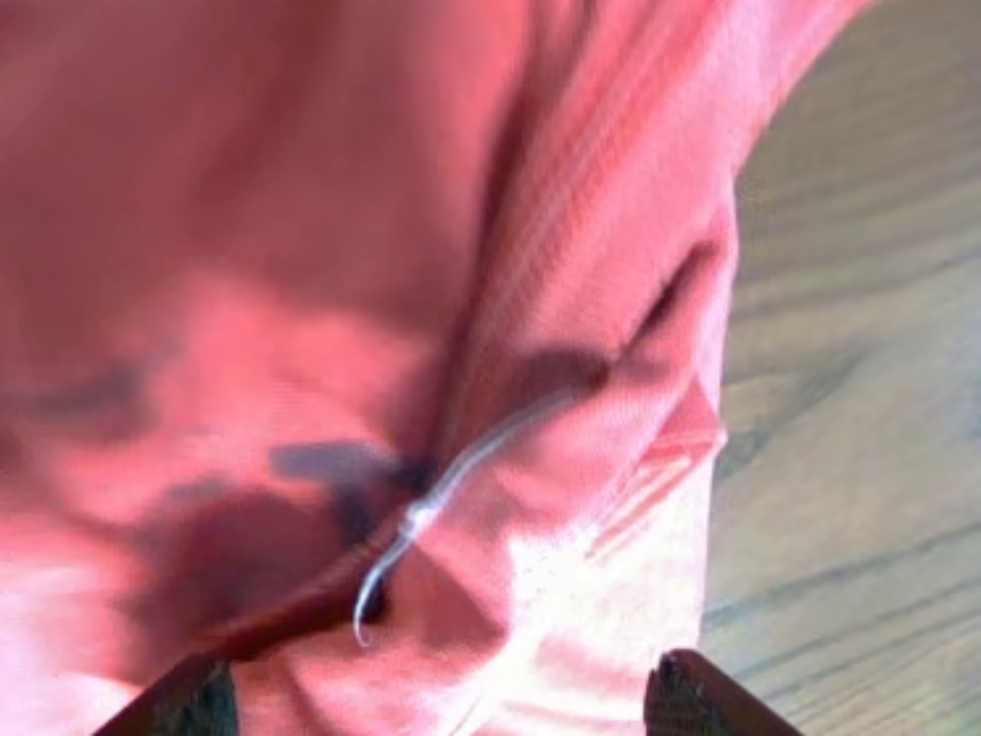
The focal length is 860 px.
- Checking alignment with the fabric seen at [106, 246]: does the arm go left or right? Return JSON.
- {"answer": "left"}
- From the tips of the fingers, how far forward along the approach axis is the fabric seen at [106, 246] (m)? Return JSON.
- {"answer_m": 0.08}
